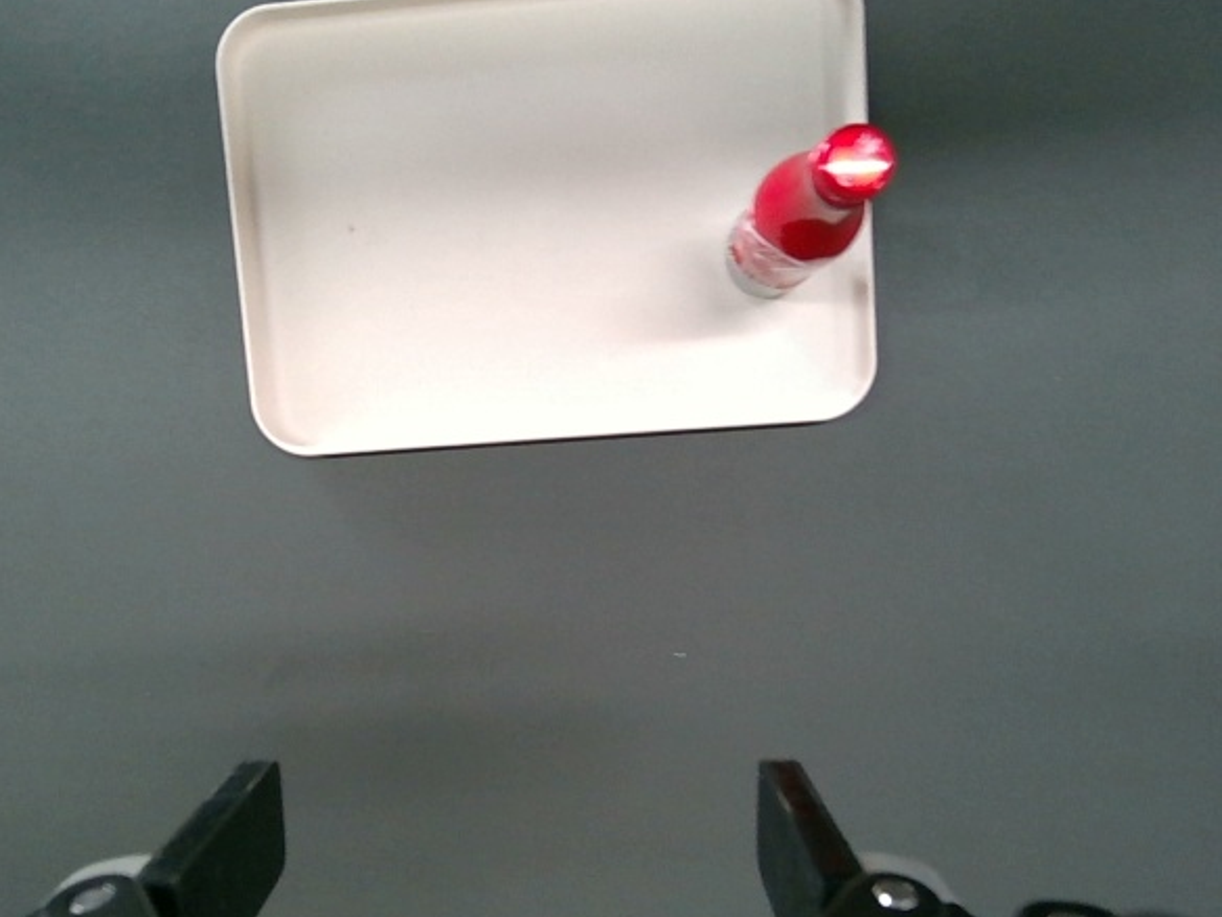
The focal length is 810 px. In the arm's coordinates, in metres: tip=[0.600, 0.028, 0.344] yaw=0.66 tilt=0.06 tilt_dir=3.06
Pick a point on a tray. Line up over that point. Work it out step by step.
Tray: pixel (490, 187)
Where the gripper would land: (574, 532)
Gap right in the image ≈ -0.047 m
Gap up in the image ≈ 0.211 m
Image right, in the arm's axes = (cos(yaw), sin(yaw)) = (cos(0.66), sin(0.66)) = (0.790, 0.613)
Image up, in the arm's axes = (-sin(yaw), cos(yaw)) = (-0.613, 0.790)
Move = gap right × image right + gap up × image up = -0.047 × (0.790, 0.613) + 0.211 × (-0.613, 0.790) = (-0.166, 0.138) m
New position = tip + move = (0.600, 0.028) + (-0.166, 0.138) = (0.434, 0.166) m
Length of the move = √((-0.166)² + 0.138²) = 0.216 m
Already lined up (within 0.02 m)? 0.216 ≥ 0.02, so no
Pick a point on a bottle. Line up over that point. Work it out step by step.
Bottle: pixel (806, 214)
Where the gripper would land: (574, 532)
Gap right in the image ≈ 0.107 m
Gap up in the image ≈ 0.155 m
Image right, in the arm's axes = (cos(yaw), sin(yaw)) = (cos(0.66), sin(0.66)) = (0.790, 0.613)
Image up, in the arm's axes = (-sin(yaw), cos(yaw)) = (-0.613, 0.790)
Move = gap right × image right + gap up × image up = 0.107 × (0.790, 0.613) + 0.155 × (-0.613, 0.790) = (-0.010, 0.188) m
New position = tip + move = (0.600, 0.028) + (-0.010, 0.188) = (0.590, 0.216) m
Length of the move = √((-0.010)² + 0.188²) = 0.188 m
Already lined up (within 0.02 m)? 0.188 ≥ 0.02, so no
